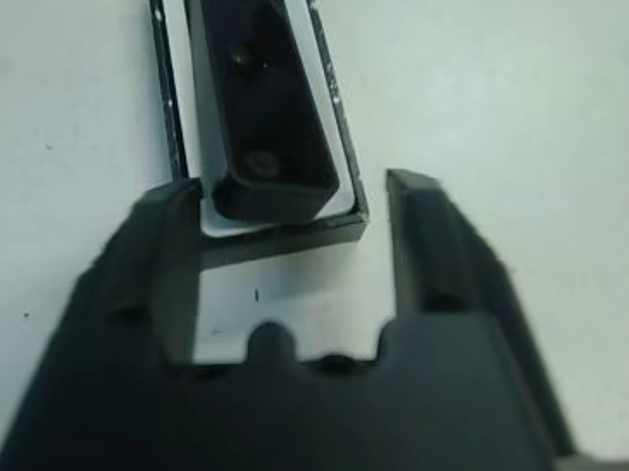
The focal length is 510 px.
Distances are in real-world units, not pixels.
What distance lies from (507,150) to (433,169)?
0.02m

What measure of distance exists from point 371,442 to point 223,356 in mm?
96

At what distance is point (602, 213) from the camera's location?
0.16 metres

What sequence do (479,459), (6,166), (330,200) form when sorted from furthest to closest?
(6,166) > (330,200) > (479,459)

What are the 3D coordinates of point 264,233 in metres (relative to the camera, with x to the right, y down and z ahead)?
(-0.013, 0.000, 0.133)

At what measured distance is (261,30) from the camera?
14.5cm

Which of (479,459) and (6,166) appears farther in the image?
(6,166)

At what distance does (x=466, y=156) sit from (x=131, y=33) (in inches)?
4.66

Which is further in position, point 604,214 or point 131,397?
point 604,214

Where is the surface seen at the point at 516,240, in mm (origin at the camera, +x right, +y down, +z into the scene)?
(59, 1, 154)

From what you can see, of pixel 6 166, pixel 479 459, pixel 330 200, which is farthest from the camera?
pixel 6 166

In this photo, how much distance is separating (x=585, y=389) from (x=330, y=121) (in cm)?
9.9

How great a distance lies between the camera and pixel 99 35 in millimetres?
168

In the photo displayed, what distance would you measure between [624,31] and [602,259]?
82mm

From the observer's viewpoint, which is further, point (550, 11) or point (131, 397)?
point (550, 11)

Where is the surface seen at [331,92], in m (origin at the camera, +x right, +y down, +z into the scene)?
(0.005, -0.040, 0.141)

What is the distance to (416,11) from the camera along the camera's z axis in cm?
17.5

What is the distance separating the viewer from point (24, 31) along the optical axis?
16.7 centimetres

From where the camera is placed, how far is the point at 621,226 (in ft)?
0.51

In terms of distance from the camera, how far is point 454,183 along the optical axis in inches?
6.21

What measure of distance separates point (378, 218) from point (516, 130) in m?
0.05

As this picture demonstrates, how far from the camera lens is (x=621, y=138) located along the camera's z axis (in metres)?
0.16

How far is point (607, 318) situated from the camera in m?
0.15
